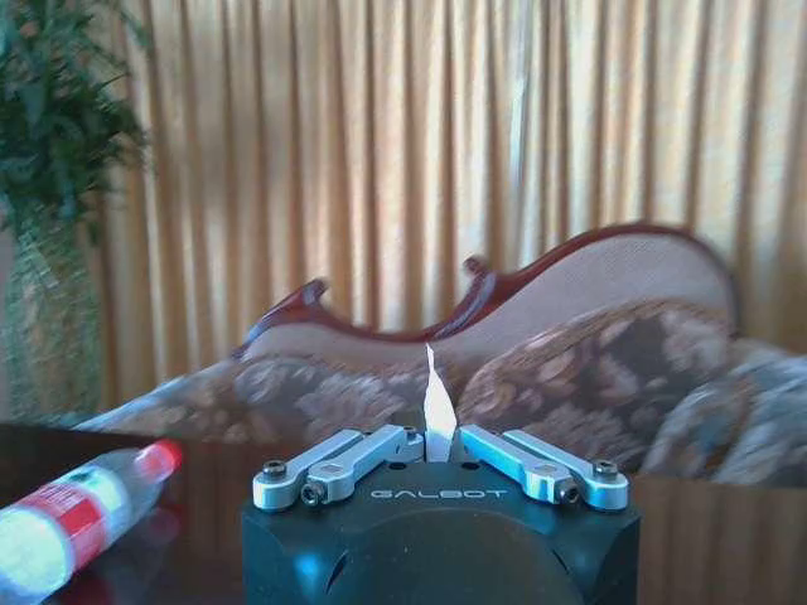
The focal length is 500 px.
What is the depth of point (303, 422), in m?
1.480
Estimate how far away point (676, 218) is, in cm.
200.7
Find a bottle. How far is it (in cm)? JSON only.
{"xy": [76, 517], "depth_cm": 32.8}
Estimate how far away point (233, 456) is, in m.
0.531
